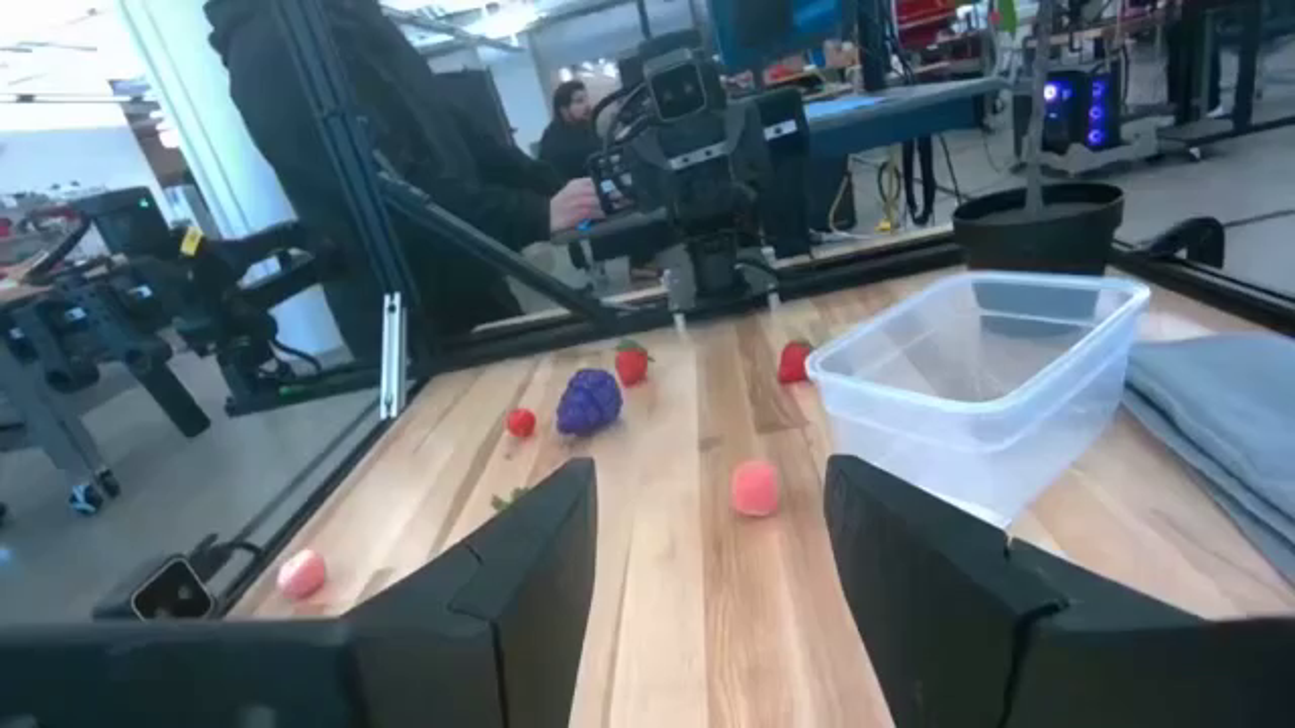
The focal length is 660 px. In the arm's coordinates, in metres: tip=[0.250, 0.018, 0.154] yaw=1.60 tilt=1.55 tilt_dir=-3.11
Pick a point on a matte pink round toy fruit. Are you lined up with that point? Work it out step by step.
Matte pink round toy fruit: at (757, 474)
Going straight down, the gripper lands: below the image
Error right in the image ≈ 0.024 m
Error up in the image ≈ 0.248 m
Image right, in the arm's axes = (cos(yaw), sin(yaw)) = (cos(1.60), sin(1.60)) = (-0.029, 1.000)
Image up, in the arm's axes = (-sin(yaw), cos(yaw)) = (-1.000, -0.029)
Move = error right * image right + error up * image up = 0.024 * (-0.029, 1.000) + 0.248 * (-1.000, -0.029) = (-0.249, 0.017) m
Goal = tip + move = (0.250, 0.018) + (-0.249, 0.017) = (0.001, 0.035) m
Distance to move = sqrt((-0.249)^2 + 0.017^2) = 0.250 m
Lined up (within 0.02 m)? 0.250 >= 0.02, so no
